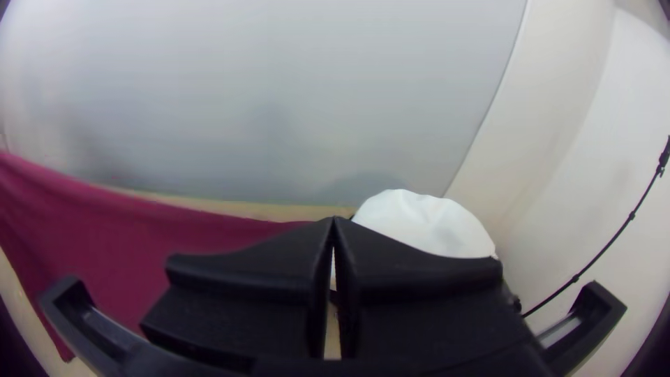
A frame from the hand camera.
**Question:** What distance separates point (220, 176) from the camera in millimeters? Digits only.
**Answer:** 530

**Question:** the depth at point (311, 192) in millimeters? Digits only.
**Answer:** 621

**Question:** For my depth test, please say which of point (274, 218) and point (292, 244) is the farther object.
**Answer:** point (274, 218)

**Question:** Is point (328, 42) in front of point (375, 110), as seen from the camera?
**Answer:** yep

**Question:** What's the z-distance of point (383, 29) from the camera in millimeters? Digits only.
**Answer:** 417

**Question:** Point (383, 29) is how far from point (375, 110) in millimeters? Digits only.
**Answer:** 182

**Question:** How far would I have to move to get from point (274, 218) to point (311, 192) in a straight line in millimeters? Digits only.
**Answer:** 147

